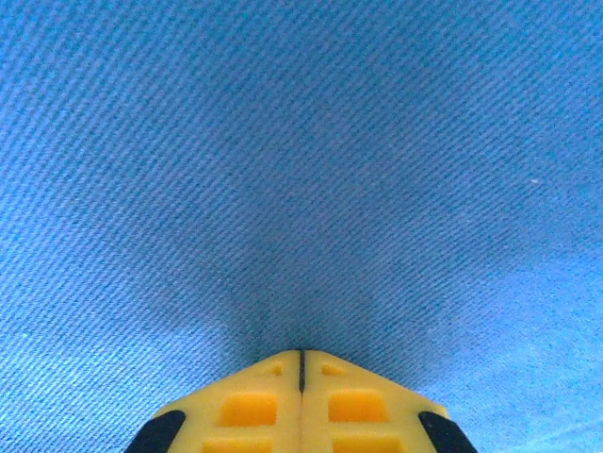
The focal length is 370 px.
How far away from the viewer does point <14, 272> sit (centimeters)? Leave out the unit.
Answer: 8
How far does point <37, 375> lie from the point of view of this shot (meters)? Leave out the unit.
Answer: 0.09
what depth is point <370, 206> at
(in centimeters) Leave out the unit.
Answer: 8
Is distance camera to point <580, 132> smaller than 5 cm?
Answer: no
